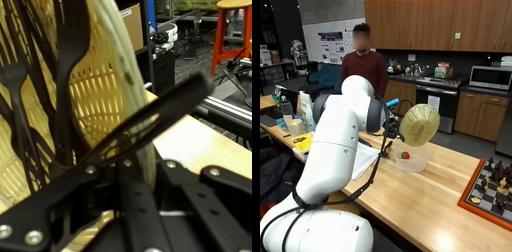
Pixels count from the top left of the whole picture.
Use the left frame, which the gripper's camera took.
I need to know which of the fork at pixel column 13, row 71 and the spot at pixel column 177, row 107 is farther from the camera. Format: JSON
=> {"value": "fork at pixel column 13, row 71"}
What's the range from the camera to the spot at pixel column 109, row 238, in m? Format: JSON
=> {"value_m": 0.083}
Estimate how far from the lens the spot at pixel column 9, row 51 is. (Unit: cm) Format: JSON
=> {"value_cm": 18.9}
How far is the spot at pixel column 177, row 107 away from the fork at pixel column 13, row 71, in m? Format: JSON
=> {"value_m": 0.140}
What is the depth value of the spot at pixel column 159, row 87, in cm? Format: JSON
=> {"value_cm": 214.3}
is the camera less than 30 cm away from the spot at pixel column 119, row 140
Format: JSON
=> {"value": true}
